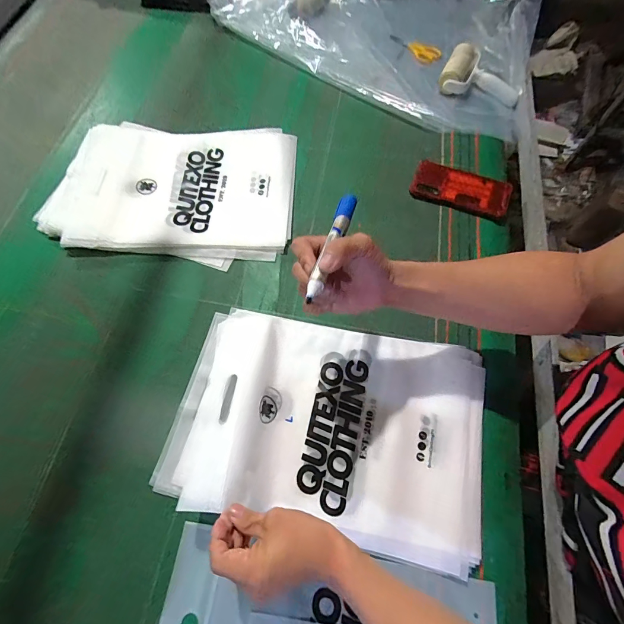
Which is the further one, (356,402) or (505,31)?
(505,31)

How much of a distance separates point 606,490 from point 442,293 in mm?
223

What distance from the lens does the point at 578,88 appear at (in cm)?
209.7

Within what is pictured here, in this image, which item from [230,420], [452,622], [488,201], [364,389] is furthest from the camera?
[488,201]

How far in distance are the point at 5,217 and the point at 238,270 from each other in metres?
0.46

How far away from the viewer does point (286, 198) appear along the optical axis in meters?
0.63

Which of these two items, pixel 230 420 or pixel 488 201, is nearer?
pixel 230 420

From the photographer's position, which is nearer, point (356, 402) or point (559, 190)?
point (356, 402)

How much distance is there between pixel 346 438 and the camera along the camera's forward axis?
1.532 feet

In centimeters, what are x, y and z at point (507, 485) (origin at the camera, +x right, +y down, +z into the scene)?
(24.9, 22.1, 45.0)

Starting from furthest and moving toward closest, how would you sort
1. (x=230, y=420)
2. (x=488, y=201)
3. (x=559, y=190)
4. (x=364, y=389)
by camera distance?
(x=559, y=190)
(x=488, y=201)
(x=364, y=389)
(x=230, y=420)

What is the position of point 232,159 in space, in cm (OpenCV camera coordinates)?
(-14.9, -28.7, 66.6)

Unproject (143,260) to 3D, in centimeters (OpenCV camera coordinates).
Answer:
(-28.2, -8.7, 59.2)

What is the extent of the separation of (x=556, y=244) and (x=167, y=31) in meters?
1.84

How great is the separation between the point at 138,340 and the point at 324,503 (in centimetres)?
36.0

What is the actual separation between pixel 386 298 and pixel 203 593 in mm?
399

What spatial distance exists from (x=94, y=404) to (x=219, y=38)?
847 millimetres

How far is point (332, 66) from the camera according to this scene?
759mm

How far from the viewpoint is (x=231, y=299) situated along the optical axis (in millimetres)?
560

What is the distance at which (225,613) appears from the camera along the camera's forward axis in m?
0.40

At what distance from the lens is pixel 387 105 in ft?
2.32

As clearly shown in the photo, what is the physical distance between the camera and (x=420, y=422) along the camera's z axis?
1.549 feet

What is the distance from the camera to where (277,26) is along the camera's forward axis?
810 mm
